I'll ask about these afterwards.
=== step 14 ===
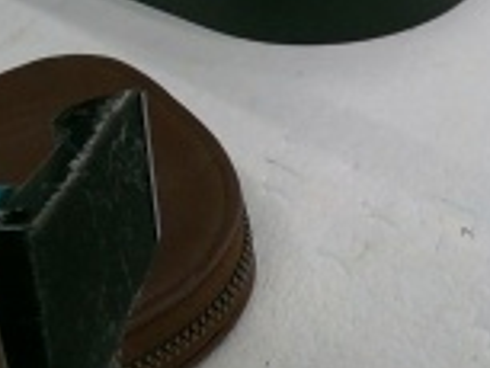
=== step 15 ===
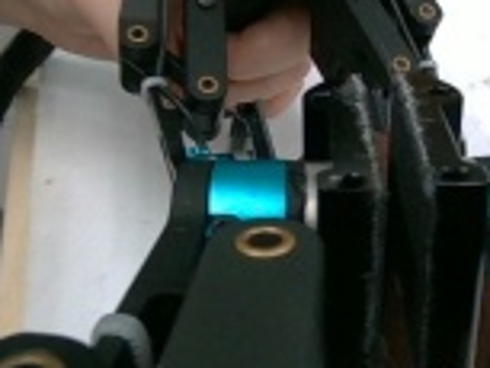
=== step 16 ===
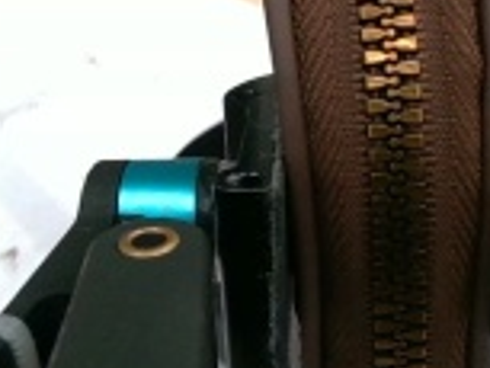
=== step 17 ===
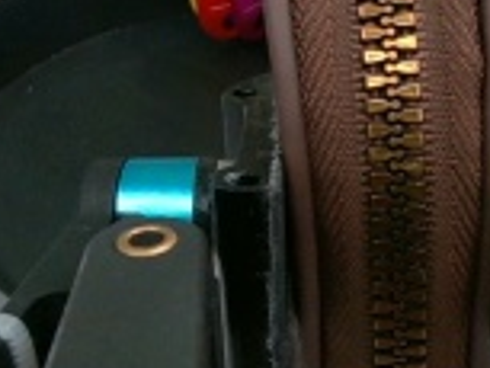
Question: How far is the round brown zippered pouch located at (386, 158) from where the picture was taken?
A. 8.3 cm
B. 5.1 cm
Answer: A

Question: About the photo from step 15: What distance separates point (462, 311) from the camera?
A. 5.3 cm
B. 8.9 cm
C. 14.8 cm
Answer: B

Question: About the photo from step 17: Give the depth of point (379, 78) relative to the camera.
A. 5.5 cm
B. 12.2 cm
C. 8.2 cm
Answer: C

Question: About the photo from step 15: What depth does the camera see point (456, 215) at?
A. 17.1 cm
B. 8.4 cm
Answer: B

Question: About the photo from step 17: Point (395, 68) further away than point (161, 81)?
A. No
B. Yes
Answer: A

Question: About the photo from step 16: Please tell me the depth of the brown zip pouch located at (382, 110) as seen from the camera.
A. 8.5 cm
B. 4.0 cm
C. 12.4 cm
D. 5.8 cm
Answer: A

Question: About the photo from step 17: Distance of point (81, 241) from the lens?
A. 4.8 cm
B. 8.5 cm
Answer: B

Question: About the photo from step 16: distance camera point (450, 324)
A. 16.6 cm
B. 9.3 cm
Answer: B

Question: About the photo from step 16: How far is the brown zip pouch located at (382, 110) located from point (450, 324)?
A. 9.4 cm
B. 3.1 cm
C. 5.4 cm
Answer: B

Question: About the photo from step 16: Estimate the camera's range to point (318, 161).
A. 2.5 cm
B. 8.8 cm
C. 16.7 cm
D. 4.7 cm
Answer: B

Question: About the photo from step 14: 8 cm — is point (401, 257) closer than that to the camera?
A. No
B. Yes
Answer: A

